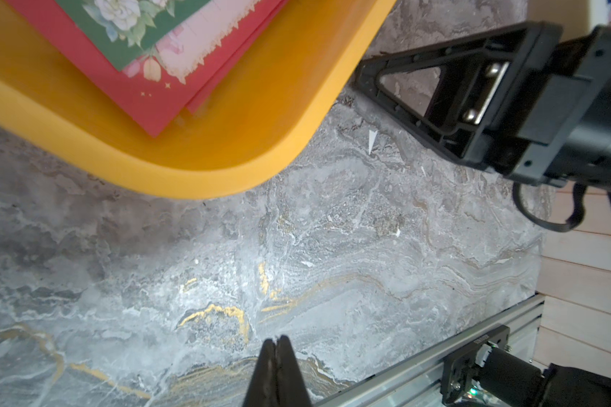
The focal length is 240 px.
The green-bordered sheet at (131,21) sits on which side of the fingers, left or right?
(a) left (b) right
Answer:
a
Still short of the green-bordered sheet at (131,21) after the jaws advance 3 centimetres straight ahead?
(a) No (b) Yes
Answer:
b
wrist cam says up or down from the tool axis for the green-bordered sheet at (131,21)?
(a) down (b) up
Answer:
b
